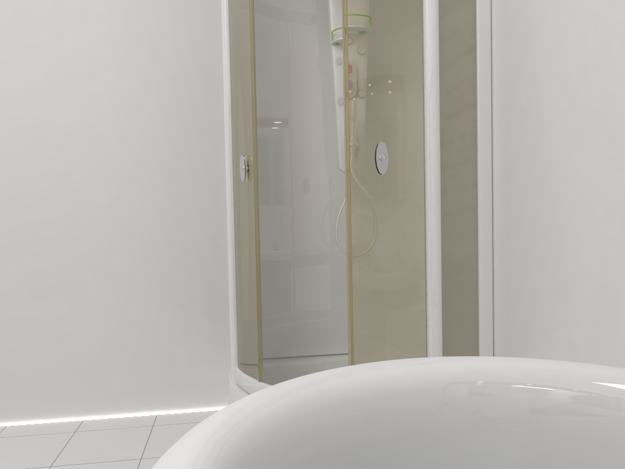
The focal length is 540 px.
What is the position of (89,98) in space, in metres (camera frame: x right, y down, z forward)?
(-1.03, -0.62, 2.49)

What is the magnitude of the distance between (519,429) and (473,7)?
1410 mm

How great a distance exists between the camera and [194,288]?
2.59 meters

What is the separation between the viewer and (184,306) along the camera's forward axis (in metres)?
2.59

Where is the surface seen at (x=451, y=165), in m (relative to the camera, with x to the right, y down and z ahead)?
(0.47, -0.23, 1.82)

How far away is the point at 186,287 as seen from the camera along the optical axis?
8.48 feet

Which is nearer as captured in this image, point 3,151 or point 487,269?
point 487,269

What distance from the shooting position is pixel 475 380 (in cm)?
102

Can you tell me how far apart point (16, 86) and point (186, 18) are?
83 cm

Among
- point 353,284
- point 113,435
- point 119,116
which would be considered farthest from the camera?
point 119,116

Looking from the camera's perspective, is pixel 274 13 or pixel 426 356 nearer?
pixel 426 356

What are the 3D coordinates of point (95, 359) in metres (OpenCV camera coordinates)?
(-1.02, 0.59, 2.53)

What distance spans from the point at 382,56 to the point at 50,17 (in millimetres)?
1619

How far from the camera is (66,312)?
2.51 metres

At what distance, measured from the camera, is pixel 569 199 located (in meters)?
1.45

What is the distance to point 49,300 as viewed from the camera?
2495 mm

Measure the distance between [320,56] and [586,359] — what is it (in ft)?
5.99

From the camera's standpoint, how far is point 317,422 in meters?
0.89

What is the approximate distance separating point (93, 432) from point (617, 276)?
7.06 feet

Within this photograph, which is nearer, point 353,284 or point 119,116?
point 353,284

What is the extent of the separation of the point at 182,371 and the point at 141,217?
763 millimetres

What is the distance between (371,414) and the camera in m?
0.96

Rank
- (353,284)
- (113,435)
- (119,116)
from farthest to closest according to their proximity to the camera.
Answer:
1. (119,116)
2. (113,435)
3. (353,284)
